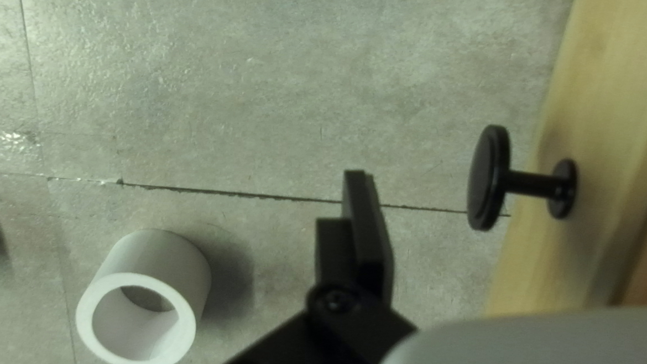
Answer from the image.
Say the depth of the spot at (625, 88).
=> 14.5 cm
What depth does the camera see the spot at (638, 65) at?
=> 14.0 cm
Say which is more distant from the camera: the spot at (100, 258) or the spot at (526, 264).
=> the spot at (100, 258)
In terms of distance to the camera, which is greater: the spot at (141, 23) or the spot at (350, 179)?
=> the spot at (141, 23)
